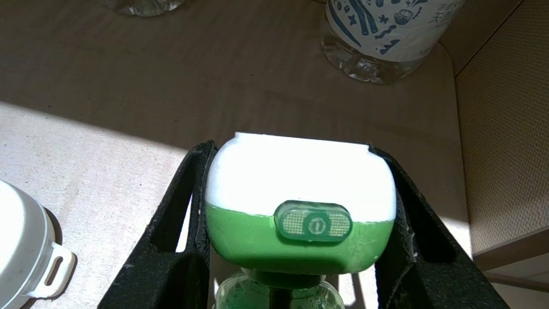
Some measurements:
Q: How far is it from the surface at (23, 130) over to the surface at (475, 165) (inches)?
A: Around 9 inches, point to point.
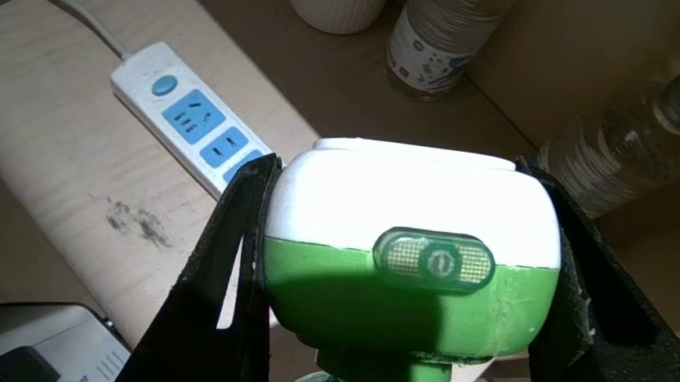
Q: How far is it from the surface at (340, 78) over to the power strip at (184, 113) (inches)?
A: Around 6 inches, point to point.
